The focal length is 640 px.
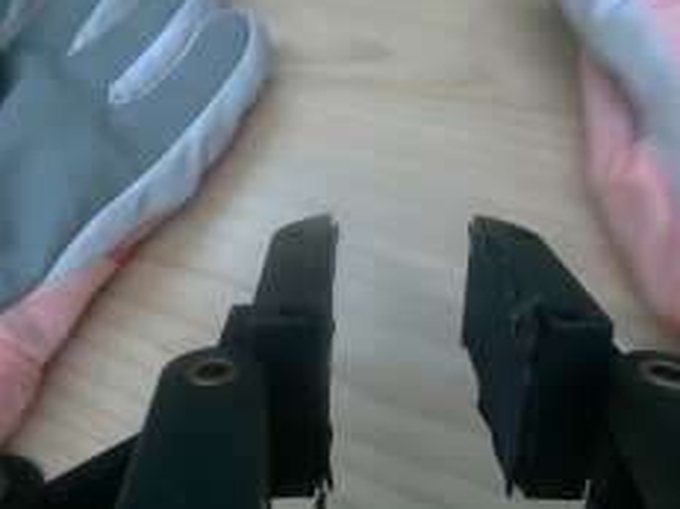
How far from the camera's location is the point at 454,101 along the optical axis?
20.9 centimetres

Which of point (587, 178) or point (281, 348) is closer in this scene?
point (281, 348)

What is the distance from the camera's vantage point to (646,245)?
0.525 feet

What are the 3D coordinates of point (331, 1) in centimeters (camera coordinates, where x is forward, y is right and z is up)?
(23.3, -0.3, 9.3)

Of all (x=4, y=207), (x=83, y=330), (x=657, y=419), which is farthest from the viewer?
(x=83, y=330)

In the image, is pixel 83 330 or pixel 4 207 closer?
pixel 4 207

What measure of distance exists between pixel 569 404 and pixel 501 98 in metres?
0.153

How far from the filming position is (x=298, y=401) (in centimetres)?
7.7

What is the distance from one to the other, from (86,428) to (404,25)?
0.166 metres

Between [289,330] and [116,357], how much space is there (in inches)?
4.73

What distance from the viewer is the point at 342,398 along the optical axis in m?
0.169

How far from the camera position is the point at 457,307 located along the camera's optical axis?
178mm

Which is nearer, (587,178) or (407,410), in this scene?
(407,410)

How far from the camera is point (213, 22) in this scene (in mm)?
200

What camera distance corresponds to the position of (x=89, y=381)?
177 mm

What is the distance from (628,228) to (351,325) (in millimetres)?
77

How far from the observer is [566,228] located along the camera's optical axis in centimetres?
18.6

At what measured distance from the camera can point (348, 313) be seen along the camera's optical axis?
17.9cm

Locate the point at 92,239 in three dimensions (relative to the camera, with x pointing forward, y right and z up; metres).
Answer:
(0.169, -0.065, 0.004)

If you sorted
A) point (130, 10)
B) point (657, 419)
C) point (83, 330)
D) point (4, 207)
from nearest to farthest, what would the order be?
1. point (657, 419)
2. point (4, 207)
3. point (83, 330)
4. point (130, 10)

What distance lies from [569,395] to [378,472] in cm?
9.6

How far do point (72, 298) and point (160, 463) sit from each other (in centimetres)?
12.5

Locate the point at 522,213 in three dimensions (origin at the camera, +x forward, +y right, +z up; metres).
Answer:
(0.190, 0.054, 0.012)
